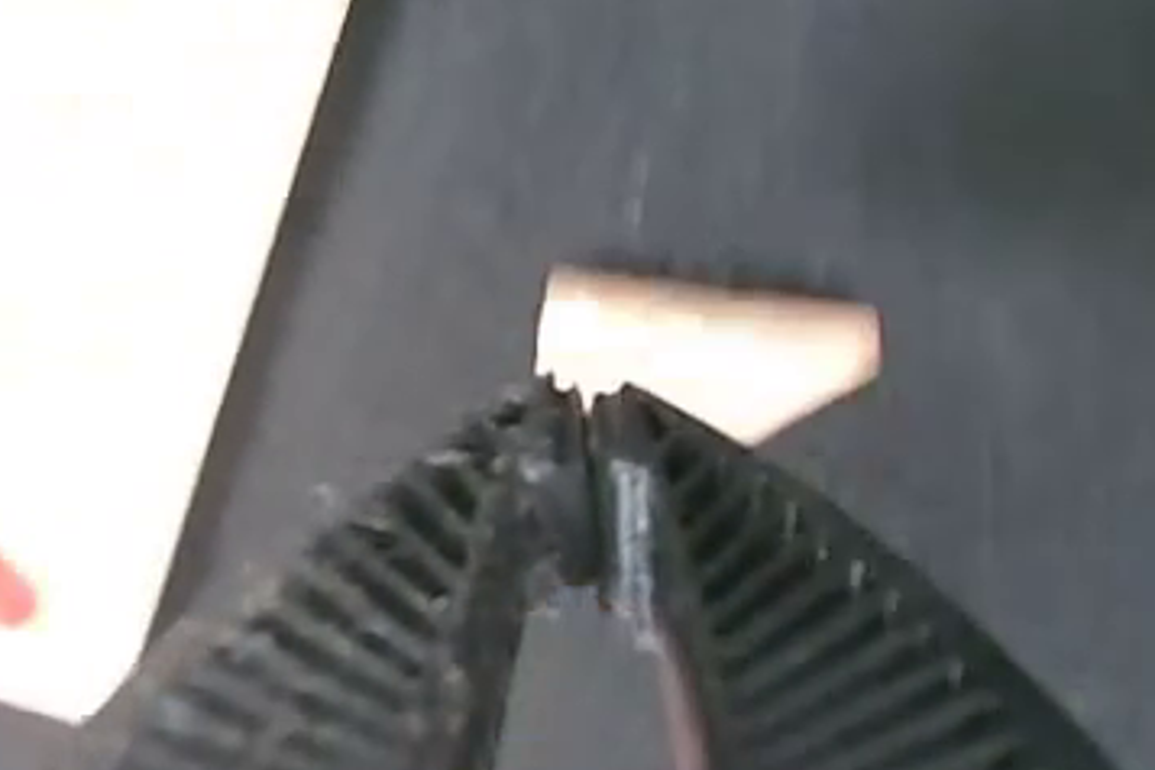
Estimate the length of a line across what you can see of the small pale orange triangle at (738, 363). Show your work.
Physical size: about 3.6 cm
Opposite edges: (539, 339), (873, 380)
Size in the image = sqrt((873 - 539)^2 + (380 - 339)^2) = 337 px
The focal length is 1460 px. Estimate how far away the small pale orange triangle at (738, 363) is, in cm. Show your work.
Depth = focal length * physical size / size in the image = 1460 * 3.6 / 337 = 15.6 cm
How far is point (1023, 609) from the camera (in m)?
0.173
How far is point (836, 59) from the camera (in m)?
0.136
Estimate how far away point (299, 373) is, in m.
0.161
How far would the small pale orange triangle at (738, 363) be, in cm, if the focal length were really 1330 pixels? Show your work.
Depth = focal length * physical size / size in the image = 1330 * 3.6 / 337 = 14.2 cm
